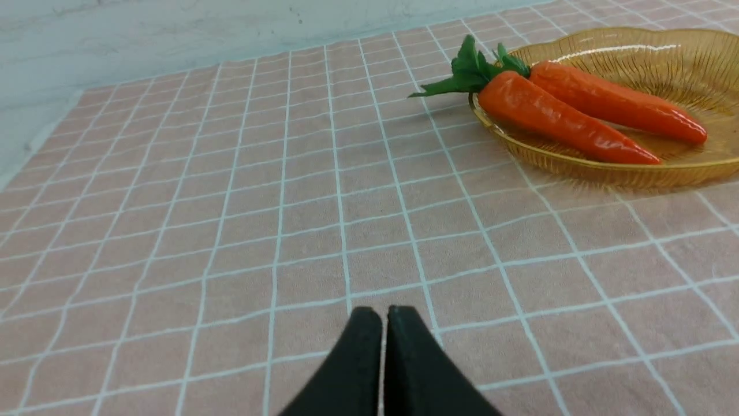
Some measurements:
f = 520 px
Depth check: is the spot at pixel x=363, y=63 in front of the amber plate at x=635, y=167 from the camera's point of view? No
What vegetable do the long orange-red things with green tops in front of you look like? carrots
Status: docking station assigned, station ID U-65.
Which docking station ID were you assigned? U-65
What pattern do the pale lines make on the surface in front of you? a grid
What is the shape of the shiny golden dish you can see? round or oval, and shallow
